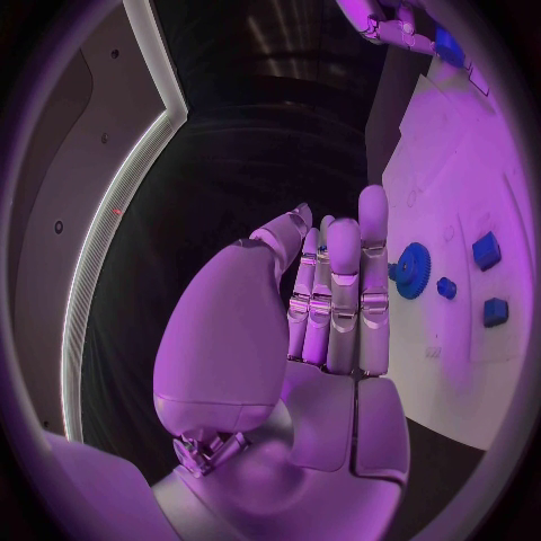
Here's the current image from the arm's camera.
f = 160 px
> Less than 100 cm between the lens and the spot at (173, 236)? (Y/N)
Y
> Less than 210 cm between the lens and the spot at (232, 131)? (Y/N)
Y
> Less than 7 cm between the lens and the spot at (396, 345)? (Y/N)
N
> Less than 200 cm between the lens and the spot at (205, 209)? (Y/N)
Y
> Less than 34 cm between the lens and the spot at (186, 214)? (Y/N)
N
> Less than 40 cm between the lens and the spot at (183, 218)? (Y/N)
N
